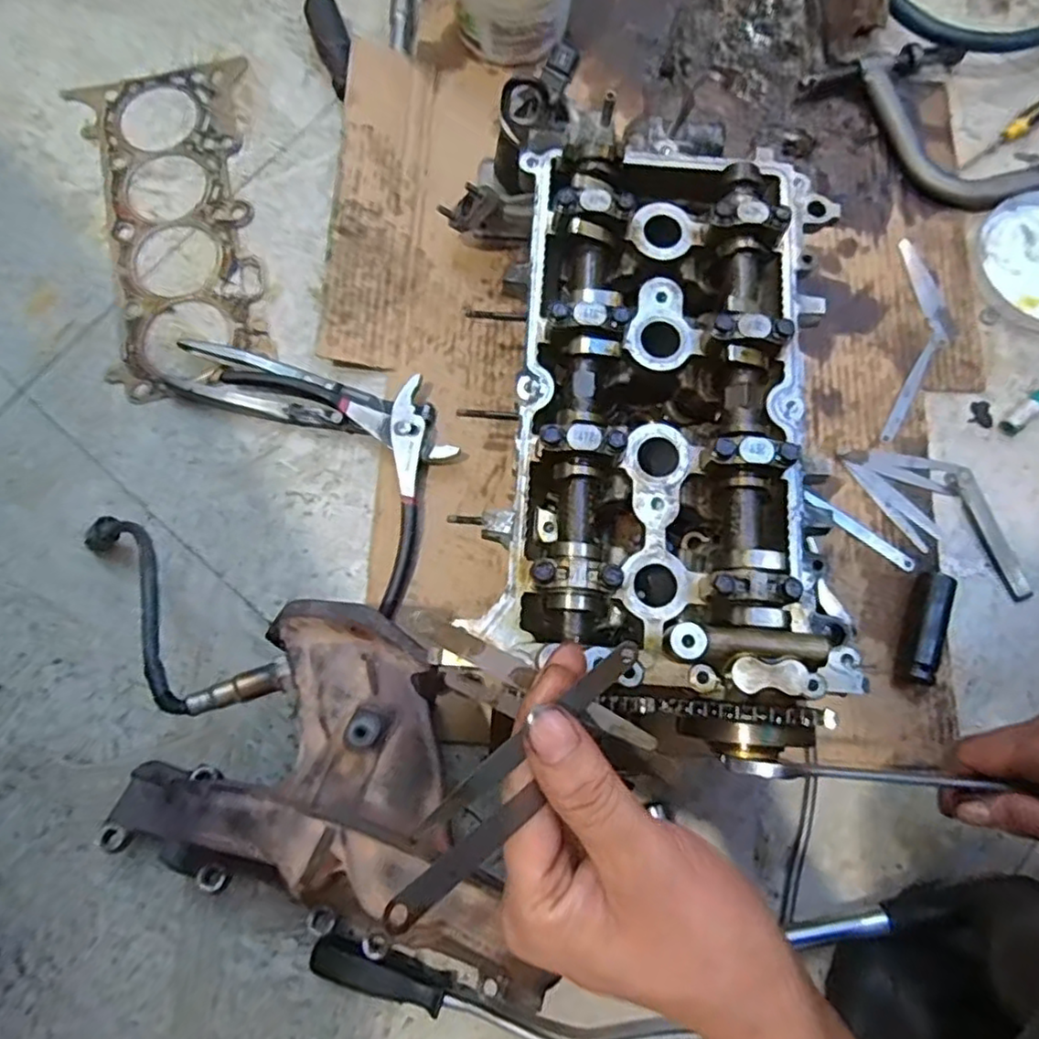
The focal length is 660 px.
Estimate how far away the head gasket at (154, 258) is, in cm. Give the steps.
Opposite edges: (165, 72), (194, 401)
True span ~ 28.9 cm
Apparent span = sqrt((194 - 165)**2 + (401 - 72)**2) = 330 px
Depth = focal length * true span / apparent span = 660 * 28.9 / 330 = 57.8 cm
